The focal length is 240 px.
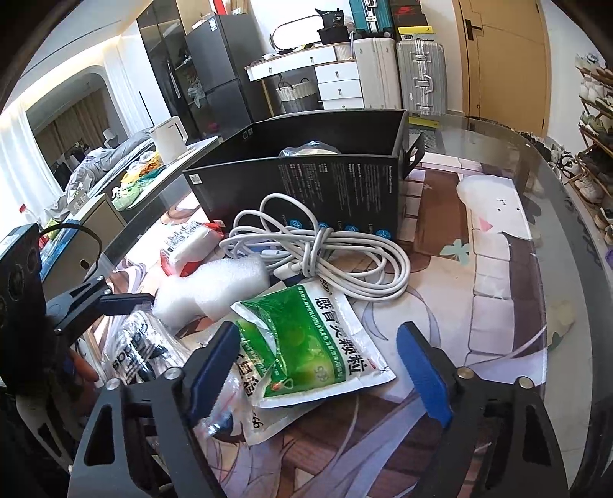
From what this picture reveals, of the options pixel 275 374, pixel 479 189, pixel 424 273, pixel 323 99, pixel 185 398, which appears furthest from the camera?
pixel 323 99

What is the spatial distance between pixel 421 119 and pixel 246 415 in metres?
0.583

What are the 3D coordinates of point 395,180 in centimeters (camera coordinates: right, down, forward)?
(4.1, -4.5, 11.6)

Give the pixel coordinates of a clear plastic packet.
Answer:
(310,148)

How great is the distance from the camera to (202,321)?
154mm

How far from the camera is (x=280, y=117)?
22.2 cm

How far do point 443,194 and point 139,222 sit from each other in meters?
0.441

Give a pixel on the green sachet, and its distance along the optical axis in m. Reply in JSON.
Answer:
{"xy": [307, 345], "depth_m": 0.109}

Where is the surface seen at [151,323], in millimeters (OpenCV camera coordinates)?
(-117, 41, 131)

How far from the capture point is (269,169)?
5.54 inches

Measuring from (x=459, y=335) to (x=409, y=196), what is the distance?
137mm

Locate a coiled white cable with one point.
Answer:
[318,245]

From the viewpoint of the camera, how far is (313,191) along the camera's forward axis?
142mm

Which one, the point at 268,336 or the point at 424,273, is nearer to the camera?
the point at 268,336

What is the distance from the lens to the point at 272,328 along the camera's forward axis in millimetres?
116

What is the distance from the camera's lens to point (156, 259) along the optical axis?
0.222m

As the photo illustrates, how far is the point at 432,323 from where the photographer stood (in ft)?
0.400

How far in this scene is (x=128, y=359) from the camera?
0.111 meters

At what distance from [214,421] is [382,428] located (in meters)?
0.090

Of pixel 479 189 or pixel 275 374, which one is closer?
pixel 275 374
